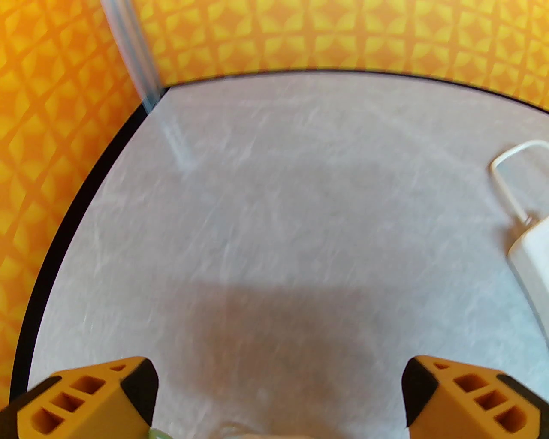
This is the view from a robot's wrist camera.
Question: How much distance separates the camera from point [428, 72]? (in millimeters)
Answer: 349 mm

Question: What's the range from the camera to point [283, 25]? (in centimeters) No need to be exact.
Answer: 34 cm

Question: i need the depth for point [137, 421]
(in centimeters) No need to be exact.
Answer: 7 cm

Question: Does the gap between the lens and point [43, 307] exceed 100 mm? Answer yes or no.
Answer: Yes

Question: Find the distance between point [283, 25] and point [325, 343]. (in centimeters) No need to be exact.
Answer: 41 cm

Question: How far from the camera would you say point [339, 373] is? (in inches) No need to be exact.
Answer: 6 in

